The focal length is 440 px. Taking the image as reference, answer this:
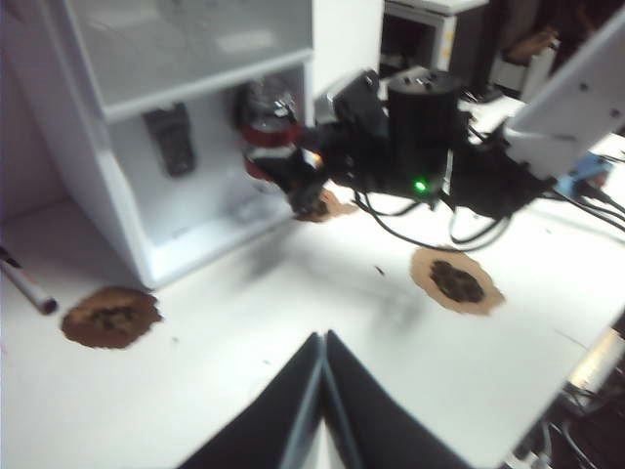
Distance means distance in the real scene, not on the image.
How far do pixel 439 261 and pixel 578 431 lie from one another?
78.1 cm

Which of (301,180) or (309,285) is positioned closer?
(301,180)

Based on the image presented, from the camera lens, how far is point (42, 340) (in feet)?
1.53

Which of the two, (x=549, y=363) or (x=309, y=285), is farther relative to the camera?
(x=309, y=285)

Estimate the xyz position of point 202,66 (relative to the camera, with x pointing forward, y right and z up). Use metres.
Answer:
(0.394, -0.105, 0.150)

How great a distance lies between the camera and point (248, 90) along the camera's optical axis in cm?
46.1

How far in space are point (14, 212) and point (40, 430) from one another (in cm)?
35.1

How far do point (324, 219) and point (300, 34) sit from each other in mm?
241

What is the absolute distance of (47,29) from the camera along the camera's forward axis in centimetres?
31.7

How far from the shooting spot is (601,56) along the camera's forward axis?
0.29 m

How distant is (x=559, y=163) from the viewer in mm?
337

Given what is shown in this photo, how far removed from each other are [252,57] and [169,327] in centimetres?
29.0

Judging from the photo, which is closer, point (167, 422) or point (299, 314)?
point (167, 422)

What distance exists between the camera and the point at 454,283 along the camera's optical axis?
1.696 feet

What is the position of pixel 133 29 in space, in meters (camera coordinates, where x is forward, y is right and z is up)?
(0.340, -0.144, 0.158)

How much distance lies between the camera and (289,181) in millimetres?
448

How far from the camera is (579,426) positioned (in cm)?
103.4
